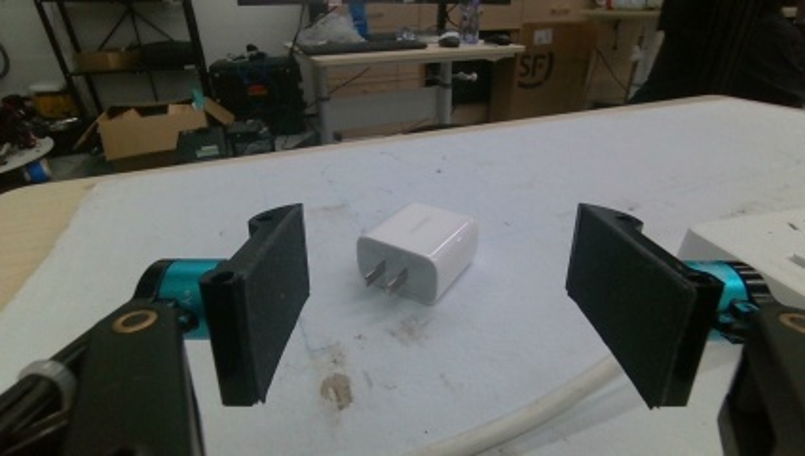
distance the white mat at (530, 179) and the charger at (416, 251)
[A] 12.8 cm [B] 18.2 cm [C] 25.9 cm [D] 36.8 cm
B
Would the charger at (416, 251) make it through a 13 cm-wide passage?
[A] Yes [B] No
A
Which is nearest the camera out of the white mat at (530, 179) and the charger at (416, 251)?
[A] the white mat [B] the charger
B
